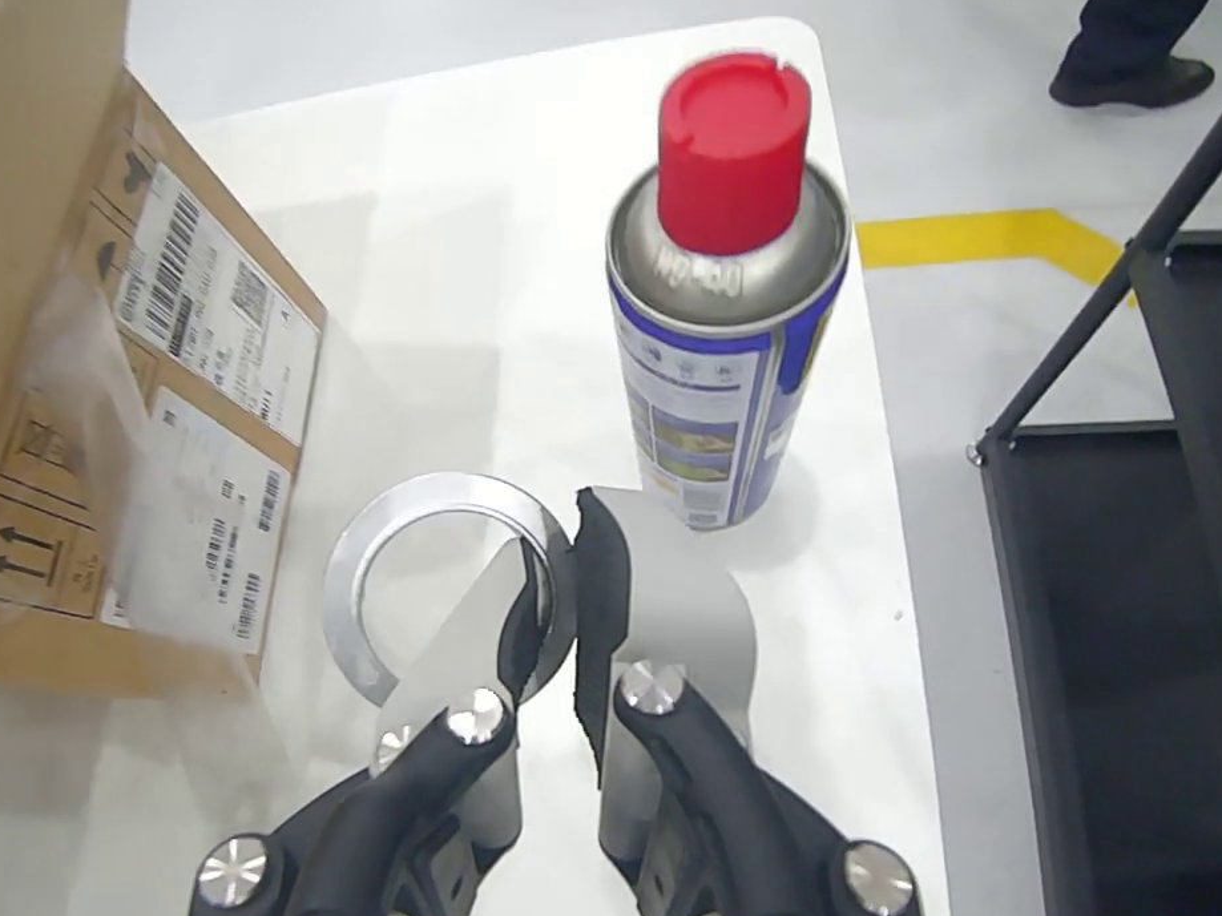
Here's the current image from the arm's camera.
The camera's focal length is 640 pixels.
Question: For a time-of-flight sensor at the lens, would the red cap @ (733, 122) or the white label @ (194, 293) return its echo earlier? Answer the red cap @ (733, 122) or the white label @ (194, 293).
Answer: The red cap

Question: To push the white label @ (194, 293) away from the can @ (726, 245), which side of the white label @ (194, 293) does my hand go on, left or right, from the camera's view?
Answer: Right

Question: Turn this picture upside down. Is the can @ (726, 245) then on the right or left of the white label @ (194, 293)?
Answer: Left

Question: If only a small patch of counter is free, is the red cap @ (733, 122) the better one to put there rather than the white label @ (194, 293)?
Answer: Yes

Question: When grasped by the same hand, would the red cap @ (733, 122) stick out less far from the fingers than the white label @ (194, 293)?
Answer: Yes

